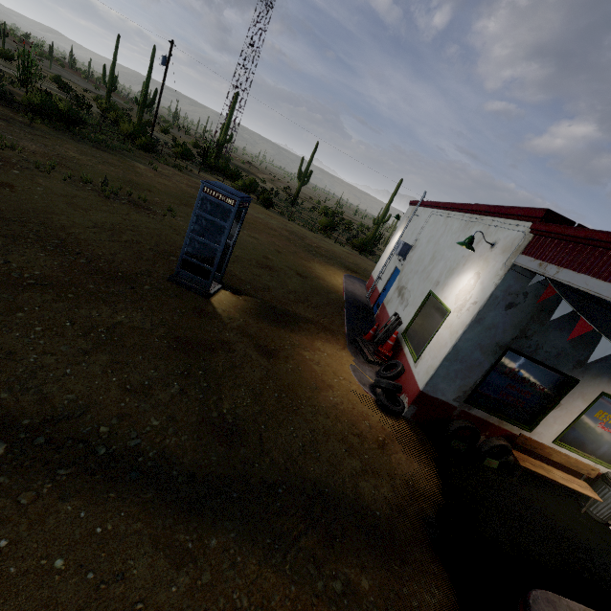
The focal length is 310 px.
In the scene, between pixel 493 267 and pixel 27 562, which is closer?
pixel 27 562

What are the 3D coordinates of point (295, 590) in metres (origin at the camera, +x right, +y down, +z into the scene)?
(-0.11, 3.02, 3.25)

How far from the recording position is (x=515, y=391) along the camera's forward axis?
22.2 ft

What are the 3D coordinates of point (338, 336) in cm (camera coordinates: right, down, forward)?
(104, 98, 964)

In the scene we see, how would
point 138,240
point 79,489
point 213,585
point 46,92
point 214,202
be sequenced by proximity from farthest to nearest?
1. point 46,92
2. point 138,240
3. point 214,202
4. point 79,489
5. point 213,585

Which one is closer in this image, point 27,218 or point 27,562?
point 27,562

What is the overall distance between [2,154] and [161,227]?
574cm

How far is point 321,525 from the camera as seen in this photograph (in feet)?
13.1

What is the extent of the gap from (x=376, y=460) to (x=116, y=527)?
159 inches

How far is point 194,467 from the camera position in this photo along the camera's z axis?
394 cm

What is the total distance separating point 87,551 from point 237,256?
10.5 metres

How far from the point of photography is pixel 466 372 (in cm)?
666

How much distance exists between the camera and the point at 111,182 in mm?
13792

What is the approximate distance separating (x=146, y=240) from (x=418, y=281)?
347 inches

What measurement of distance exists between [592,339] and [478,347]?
2.15 m

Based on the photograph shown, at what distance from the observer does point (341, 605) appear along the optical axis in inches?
130

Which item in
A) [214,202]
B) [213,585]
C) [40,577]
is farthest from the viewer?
[214,202]

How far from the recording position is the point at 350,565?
3.72 meters

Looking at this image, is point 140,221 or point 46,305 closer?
point 46,305

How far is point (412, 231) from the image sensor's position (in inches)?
521

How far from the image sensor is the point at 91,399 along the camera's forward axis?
4.11 metres

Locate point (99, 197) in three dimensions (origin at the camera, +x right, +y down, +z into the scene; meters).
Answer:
(-7.62, -3.97, 11.31)

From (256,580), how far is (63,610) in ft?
5.39
